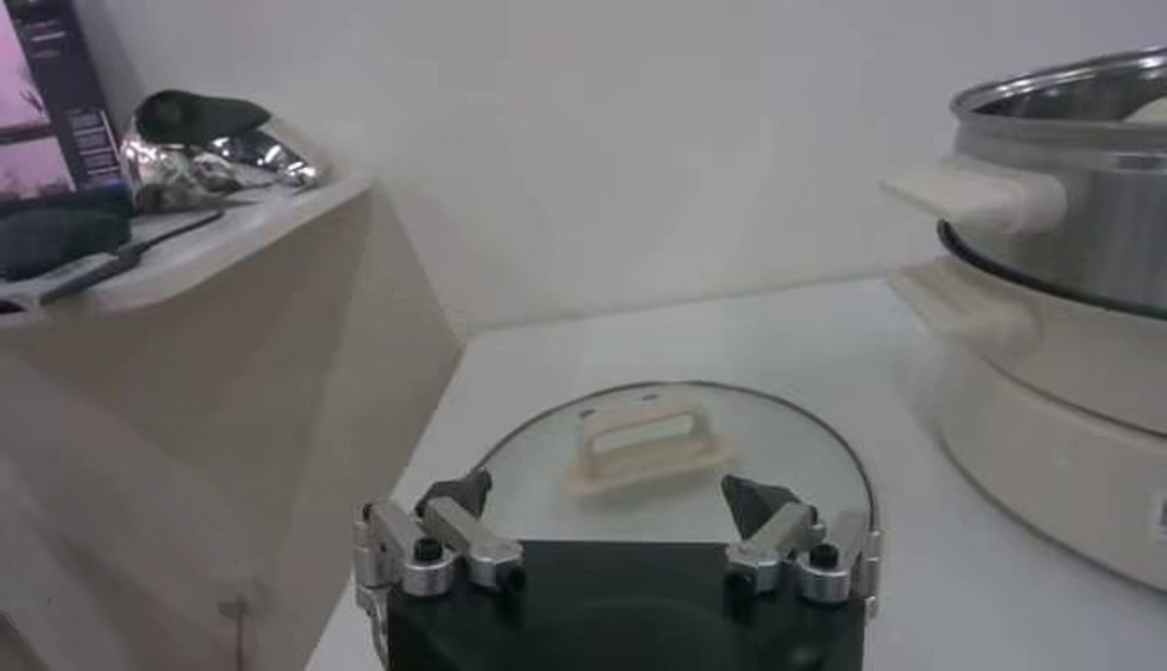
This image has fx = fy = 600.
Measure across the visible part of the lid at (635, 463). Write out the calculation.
Real span ≈ 27.8 cm
Opposite edges: (482, 463), (859, 463)
Span in the image = 859 − 482 = 377 px
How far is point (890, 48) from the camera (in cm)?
57.0
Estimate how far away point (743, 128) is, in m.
0.608
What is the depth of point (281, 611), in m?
0.957
